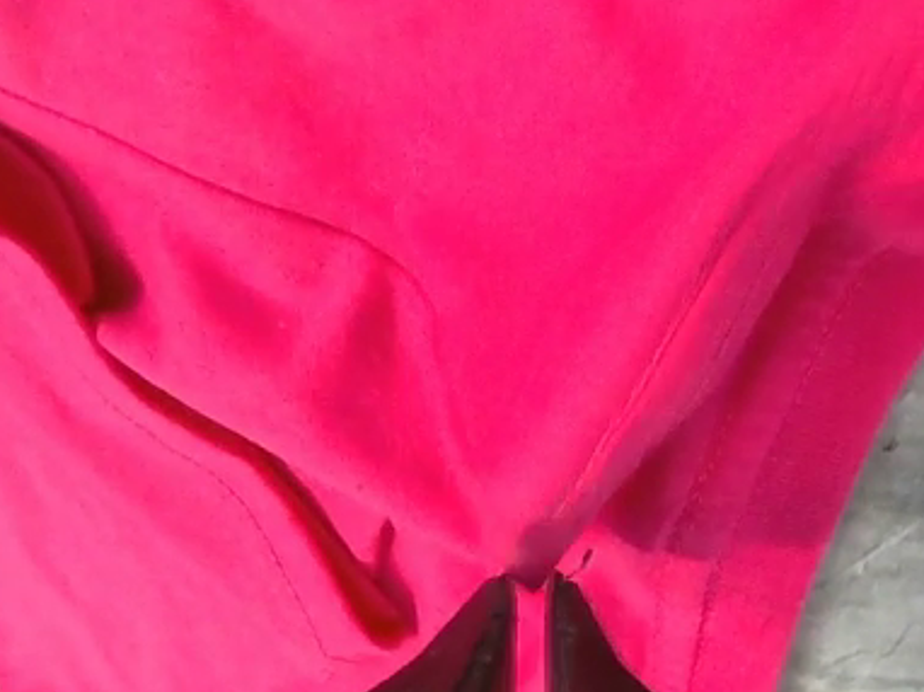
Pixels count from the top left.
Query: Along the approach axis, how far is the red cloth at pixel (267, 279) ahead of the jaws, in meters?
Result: 0.050 meters
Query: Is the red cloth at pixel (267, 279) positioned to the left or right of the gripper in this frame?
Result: Left
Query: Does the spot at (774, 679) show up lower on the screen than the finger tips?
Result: Yes
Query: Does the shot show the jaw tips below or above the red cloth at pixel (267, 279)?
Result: Below
